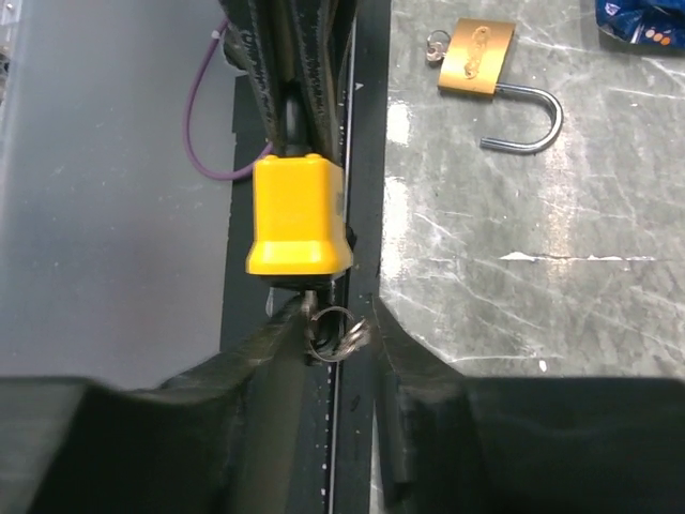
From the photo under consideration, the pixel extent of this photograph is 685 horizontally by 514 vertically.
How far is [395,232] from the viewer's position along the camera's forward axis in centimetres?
37.9

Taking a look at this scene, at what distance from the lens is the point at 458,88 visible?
14.54 inches

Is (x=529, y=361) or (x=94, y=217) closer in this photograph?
(x=529, y=361)

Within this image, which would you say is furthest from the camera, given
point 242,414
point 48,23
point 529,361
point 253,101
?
point 48,23

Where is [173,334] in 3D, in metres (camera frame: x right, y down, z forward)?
(-0.181, 0.082, 0.429)

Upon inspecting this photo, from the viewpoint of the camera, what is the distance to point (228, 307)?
16.32 inches

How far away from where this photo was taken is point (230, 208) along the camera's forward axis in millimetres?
432

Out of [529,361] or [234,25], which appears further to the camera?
[529,361]

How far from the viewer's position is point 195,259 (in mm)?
436

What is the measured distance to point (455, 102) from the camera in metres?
0.381

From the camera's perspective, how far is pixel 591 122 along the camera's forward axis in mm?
342

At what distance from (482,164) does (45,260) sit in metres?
0.511

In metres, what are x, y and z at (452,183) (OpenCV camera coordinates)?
(0.090, -0.062, 0.370)

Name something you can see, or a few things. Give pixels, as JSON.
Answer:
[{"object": "key ring", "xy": [334, 332]}]

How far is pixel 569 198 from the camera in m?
0.338

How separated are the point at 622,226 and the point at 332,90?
29.4 centimetres

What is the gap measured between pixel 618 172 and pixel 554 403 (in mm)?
364

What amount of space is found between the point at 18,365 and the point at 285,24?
1.862 feet
